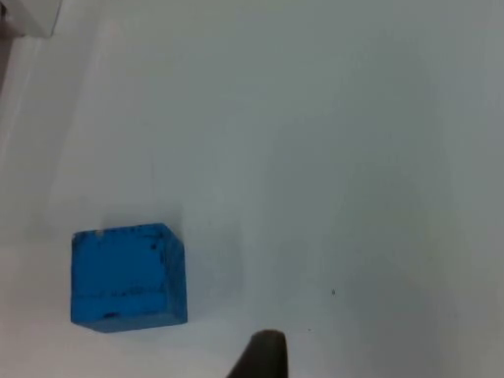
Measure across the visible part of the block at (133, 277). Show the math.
Real size ≈ 6.4 cm
Opposite edges: (71, 281), (184, 274)
Size in the image = √((184 − 71)² + (281 − 274)²) = 113 px
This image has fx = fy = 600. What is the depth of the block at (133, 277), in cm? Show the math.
Distance = focal length × real size / size in the image = 600 × 6.4 / 113 = 34.0 cm
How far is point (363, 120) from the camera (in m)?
0.404
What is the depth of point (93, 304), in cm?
31.3
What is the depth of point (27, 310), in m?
0.362
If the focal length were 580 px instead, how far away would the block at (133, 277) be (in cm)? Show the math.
Distance = focal length × real size / size in the image = 580 × 6.4 / 113 = 32.8 cm
